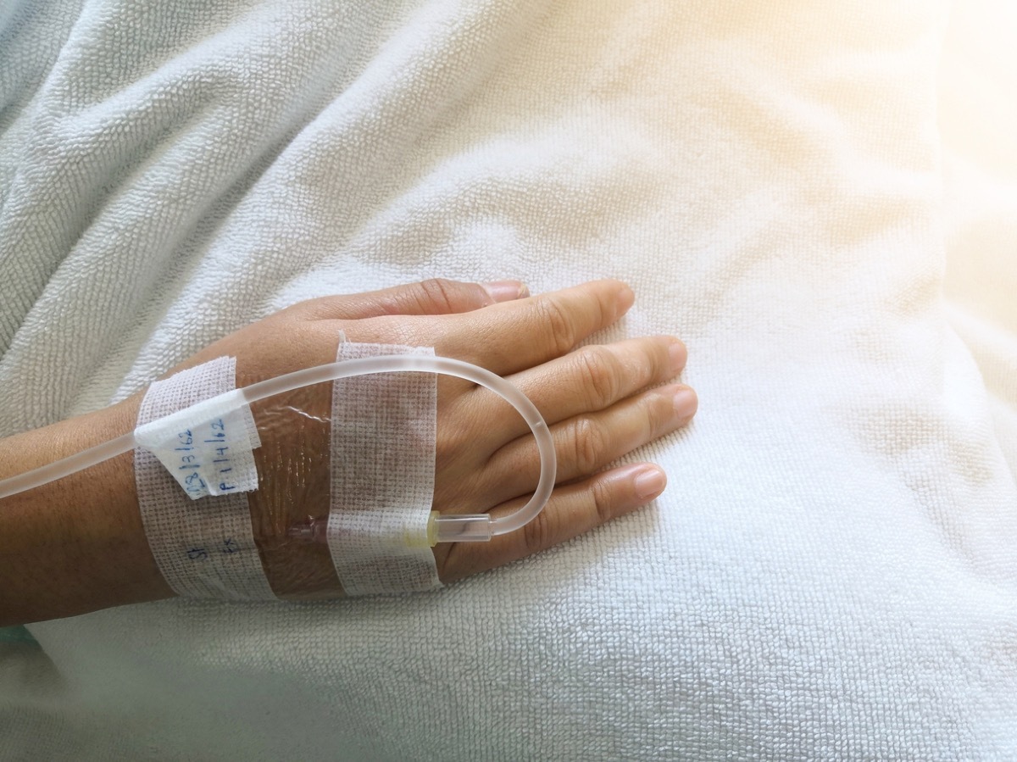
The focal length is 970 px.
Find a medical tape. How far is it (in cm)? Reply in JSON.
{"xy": [383, 477], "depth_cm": 32.2}
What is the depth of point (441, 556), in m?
0.33
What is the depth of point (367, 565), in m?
0.32
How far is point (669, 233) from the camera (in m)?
0.40
